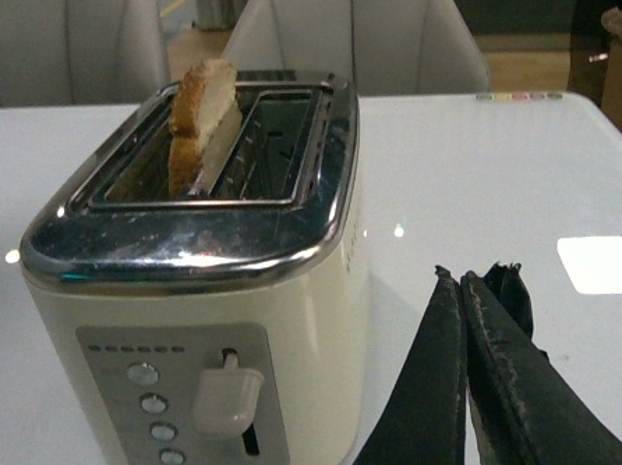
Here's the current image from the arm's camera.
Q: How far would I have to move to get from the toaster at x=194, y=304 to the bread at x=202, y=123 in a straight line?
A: 12.3cm
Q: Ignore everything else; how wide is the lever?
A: 2.7cm
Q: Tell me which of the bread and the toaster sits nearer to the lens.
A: the toaster
